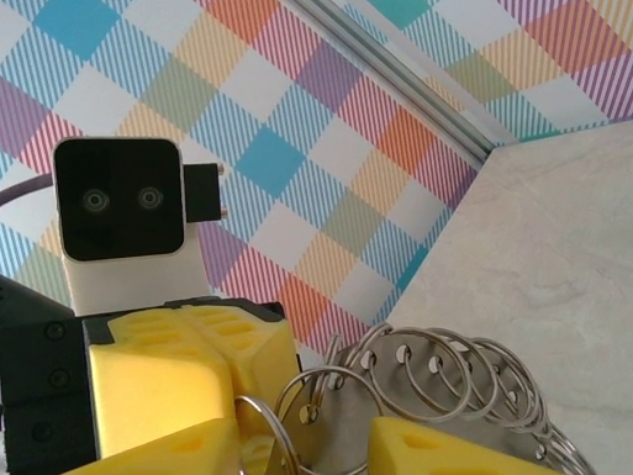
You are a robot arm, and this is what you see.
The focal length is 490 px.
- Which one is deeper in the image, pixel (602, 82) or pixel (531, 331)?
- pixel (602, 82)
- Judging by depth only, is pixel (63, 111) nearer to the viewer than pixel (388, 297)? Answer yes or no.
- yes
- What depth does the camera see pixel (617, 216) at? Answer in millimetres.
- 529 mm
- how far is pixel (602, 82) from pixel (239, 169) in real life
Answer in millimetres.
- 505 mm
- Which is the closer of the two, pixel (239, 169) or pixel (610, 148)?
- pixel (610, 148)
